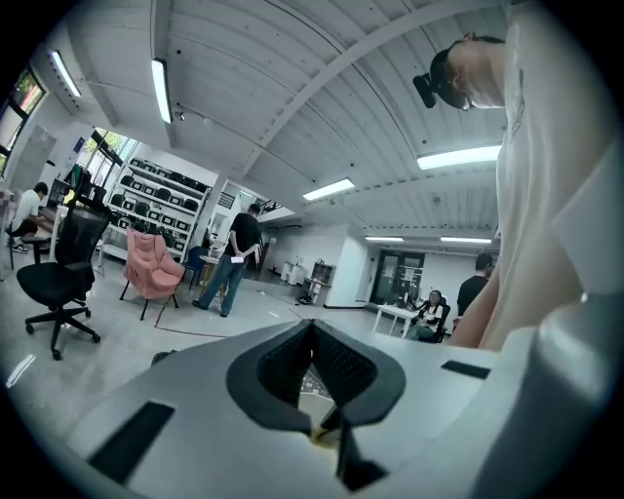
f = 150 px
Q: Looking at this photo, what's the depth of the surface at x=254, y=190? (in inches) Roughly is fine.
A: 142
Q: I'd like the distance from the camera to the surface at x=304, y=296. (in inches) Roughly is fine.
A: 174
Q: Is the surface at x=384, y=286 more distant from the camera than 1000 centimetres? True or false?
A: False
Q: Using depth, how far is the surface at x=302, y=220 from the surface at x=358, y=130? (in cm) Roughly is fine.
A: 410
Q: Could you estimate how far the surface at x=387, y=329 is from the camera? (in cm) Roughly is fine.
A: 328
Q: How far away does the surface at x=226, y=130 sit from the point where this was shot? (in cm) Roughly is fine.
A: 176
